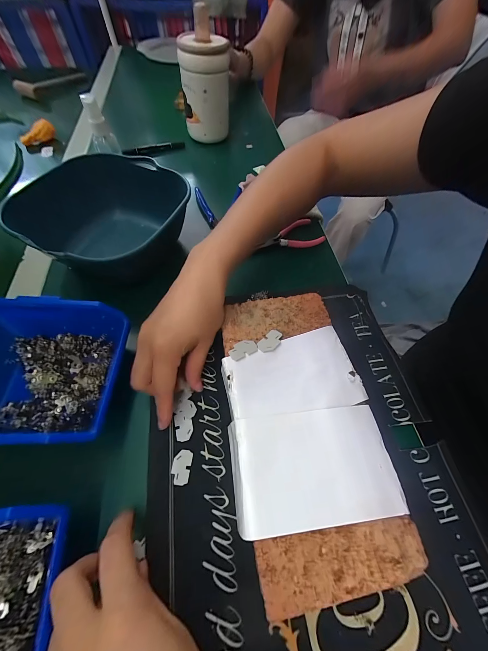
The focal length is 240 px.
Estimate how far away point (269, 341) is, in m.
0.224
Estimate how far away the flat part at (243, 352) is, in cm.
22.0
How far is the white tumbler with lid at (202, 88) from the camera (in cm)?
45.1
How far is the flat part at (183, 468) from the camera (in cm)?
21.1
